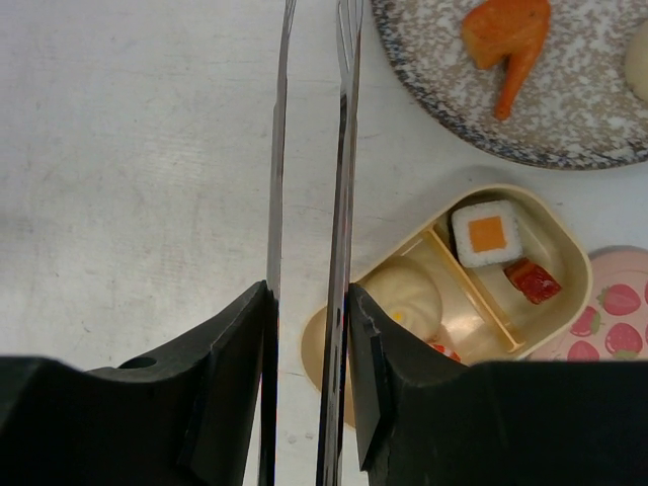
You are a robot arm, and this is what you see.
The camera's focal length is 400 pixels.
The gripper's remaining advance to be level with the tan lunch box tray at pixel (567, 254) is 70 millimeters.
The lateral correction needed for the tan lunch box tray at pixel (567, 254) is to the right.
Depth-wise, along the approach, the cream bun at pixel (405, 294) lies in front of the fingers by 59 millimeters.
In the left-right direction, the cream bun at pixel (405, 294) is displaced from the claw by 59 millimeters right.
